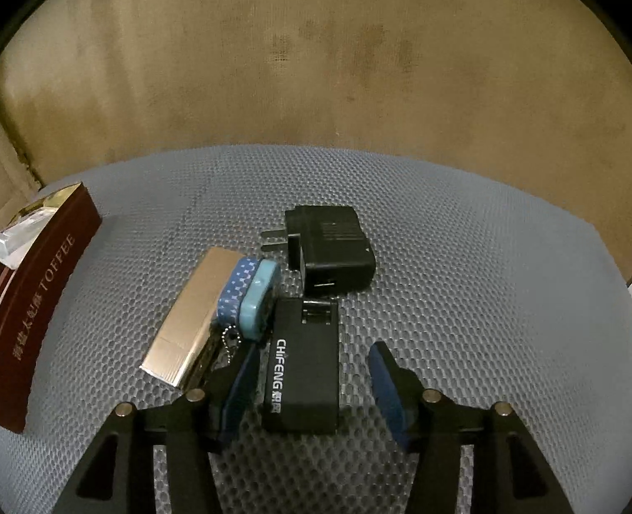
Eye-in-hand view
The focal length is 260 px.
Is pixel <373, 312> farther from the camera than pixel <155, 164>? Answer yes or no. No
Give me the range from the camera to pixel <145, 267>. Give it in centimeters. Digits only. 14.8
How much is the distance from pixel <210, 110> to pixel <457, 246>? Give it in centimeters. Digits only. 27.6
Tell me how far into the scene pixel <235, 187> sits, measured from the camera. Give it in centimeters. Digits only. 20.6
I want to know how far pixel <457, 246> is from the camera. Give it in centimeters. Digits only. 17.0
